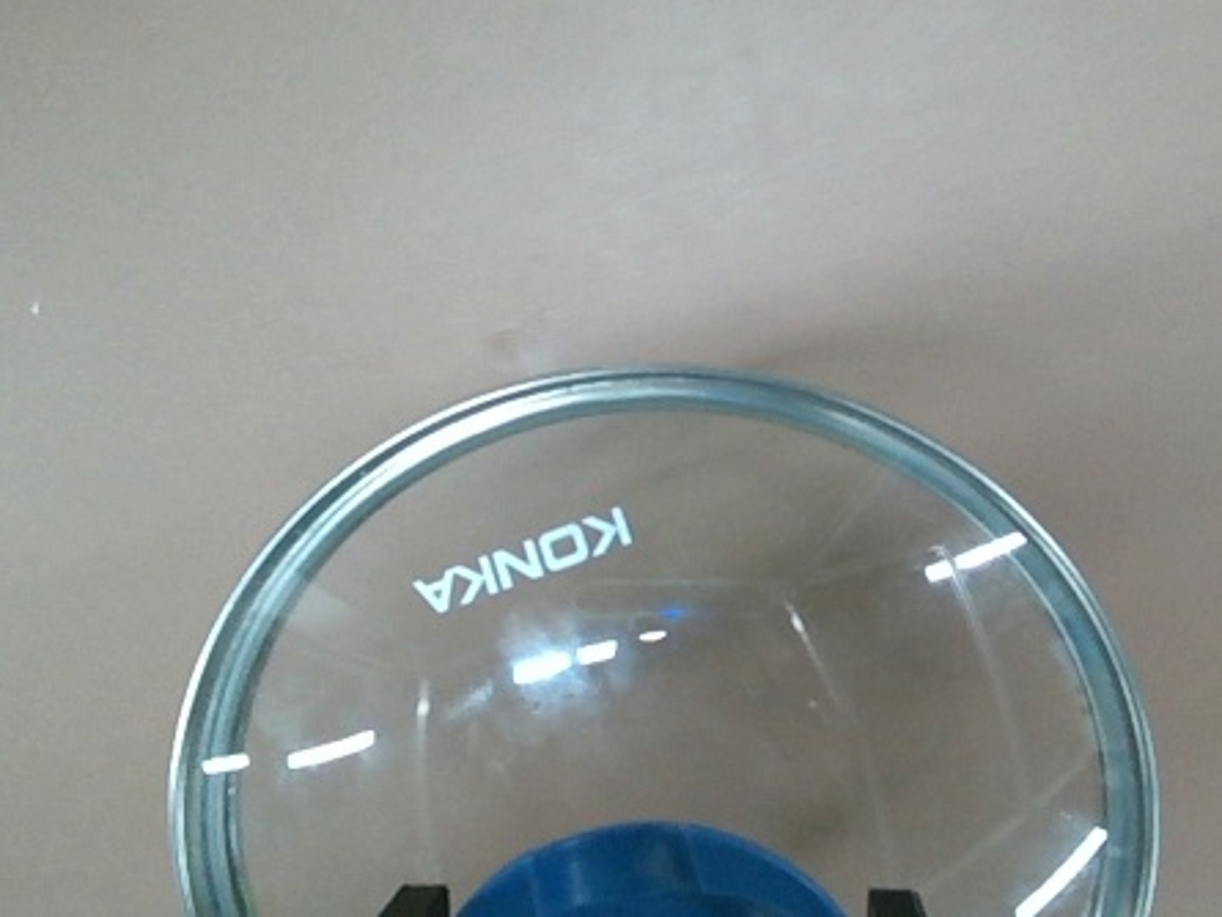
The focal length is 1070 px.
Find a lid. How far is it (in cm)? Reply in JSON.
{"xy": [723, 602], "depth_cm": 32.3}
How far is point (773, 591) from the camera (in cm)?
32.3
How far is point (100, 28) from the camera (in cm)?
32.0
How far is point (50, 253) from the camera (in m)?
0.339
